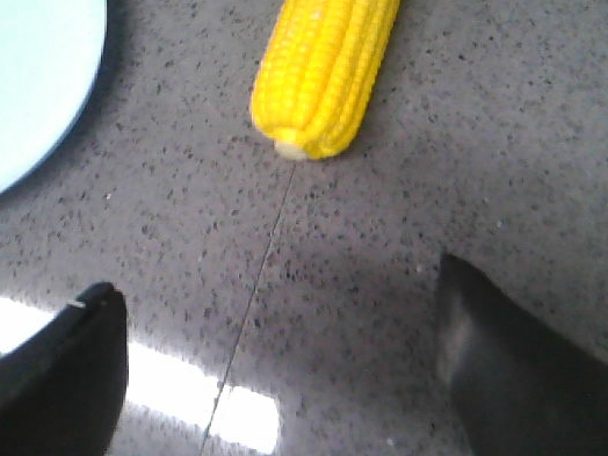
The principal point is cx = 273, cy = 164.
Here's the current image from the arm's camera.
Operator: With x right, y down, z forward as the camera axes, give the position of the corn relative to the gripper's fingertips in mm.
Robot: (16, -74, 112)
